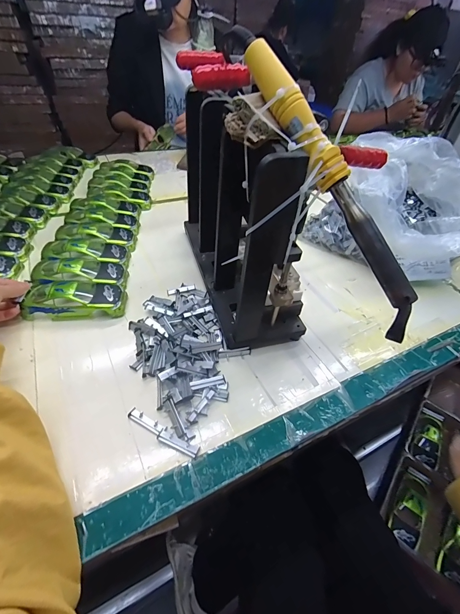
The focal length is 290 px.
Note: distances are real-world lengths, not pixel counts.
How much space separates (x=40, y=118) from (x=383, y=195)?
2334mm

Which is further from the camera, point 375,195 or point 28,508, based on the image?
point 375,195

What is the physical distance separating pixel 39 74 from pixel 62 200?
6.277ft

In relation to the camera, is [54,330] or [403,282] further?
[54,330]

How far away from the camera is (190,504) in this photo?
25.7 cm

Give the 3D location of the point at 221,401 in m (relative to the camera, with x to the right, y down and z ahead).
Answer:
(-0.009, 0.105, 0.326)

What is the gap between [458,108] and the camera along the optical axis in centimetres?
111.0

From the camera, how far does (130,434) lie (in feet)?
0.963

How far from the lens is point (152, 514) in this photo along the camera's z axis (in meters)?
0.250

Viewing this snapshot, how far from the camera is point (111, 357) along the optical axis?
35.6cm

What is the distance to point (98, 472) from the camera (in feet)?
0.872

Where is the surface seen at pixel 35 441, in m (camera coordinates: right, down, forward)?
(-0.159, 0.110, 0.239)

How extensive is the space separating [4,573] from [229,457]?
6.89 inches

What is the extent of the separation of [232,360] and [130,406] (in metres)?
0.129

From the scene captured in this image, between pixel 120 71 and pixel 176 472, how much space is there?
119.0 cm

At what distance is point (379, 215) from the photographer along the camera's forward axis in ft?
1.473

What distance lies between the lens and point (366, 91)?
1.425 m

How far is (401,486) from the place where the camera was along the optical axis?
52.3 centimetres

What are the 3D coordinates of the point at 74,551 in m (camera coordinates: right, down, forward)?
(-0.119, 0.186, 0.223)

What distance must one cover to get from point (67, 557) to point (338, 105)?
6.223 feet

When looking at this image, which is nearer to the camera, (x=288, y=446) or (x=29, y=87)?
(x=288, y=446)

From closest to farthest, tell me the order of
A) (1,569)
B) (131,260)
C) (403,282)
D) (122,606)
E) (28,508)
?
1. (1,569)
2. (28,508)
3. (403,282)
4. (131,260)
5. (122,606)

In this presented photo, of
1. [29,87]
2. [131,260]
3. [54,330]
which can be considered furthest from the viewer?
[29,87]
